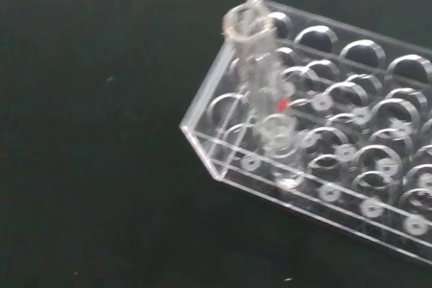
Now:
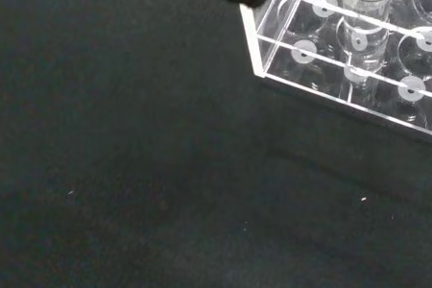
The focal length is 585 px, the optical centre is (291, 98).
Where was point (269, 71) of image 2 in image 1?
[224, 177]
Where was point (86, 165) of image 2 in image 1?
[89, 250]
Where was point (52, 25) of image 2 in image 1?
[67, 137]
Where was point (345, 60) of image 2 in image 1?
[282, 167]
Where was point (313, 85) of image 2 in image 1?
[258, 187]
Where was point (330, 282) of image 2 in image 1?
out of view
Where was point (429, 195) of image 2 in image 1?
[337, 277]
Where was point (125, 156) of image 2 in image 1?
[116, 243]
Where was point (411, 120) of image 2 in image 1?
[329, 216]
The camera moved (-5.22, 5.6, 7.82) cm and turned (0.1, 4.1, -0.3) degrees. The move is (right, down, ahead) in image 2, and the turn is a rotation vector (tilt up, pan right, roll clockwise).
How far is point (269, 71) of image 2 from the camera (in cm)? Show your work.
Same point in image 1: (224, 177)
Lens distortion: small
With the camera's turn undone = (224, 177) rotated by (-0.1, -4.1, 0.3) degrees = (181, 178)
Parallax in y = 178 - 71 = 107 px
Pixels from centre = 178 - 98 = 80 px
Depth = (focal length * move down - pixels from centre * move ahead) / parallax = (585 * 5.6 - 80 * 7.82) / 107 = (3276 - 625.6) / 107 = 2650.4 / 107 = 24.8 cm
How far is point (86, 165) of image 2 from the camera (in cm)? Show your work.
Same point in image 1: (89, 250)
Lens distortion: small
With the camera's turn undone = (89, 250) rotated by (-0.1, -4.1, 0.3) degrees = (40, 254)
Parallax in y = 254 - 165 = 89 px
Pixels from centre = 254 - 98 = 156 px
Depth = (focal length * move down - pixels from centre * move ahead) / parallax = (585 * 5.6 - 156 * 7.82) / 89 = (3276 - 1219.92) / 89 = 2056.08 / 89 = 23.1 cm
